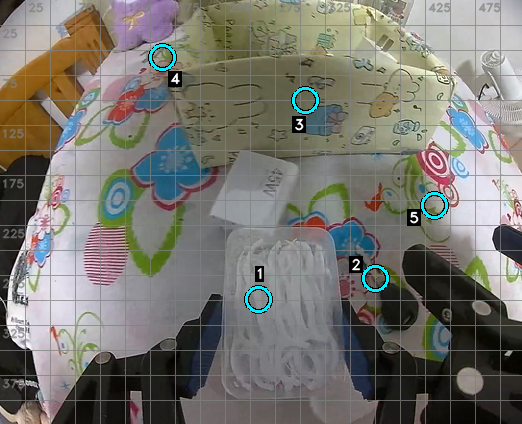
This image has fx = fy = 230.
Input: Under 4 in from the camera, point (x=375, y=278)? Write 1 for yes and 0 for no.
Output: 0
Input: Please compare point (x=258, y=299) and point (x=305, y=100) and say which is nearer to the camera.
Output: point (x=258, y=299)
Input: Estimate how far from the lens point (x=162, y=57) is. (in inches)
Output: 11.4 in
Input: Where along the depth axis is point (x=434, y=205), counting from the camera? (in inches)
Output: 6.7 in
